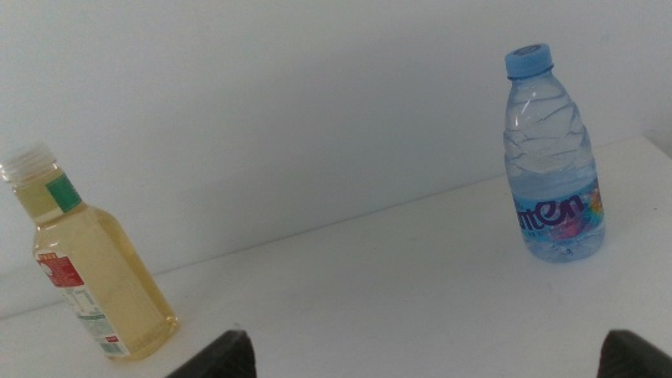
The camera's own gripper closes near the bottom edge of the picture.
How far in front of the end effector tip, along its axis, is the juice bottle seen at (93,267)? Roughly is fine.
around 334 millimeters
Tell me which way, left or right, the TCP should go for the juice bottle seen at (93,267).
left
